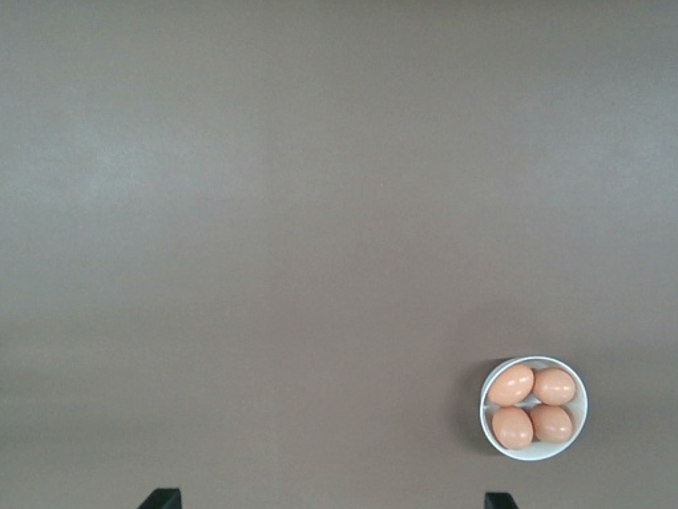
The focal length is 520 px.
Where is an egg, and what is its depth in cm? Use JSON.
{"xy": [511, 423], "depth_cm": 56.3}
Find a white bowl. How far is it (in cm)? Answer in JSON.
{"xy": [576, 407], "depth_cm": 57.2}
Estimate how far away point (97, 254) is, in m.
0.565
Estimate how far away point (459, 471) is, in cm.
61.6
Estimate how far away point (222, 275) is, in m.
0.572
